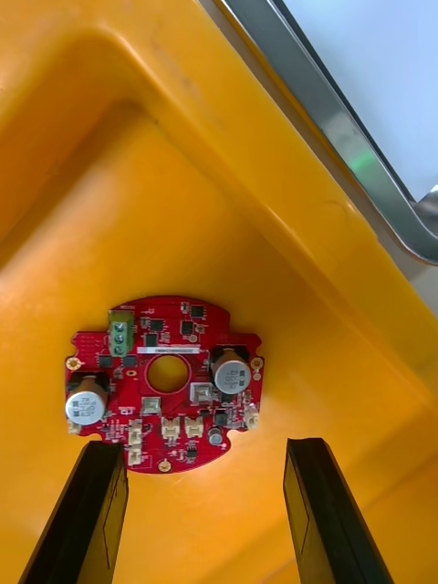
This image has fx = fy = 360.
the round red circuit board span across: 9.0 cm.
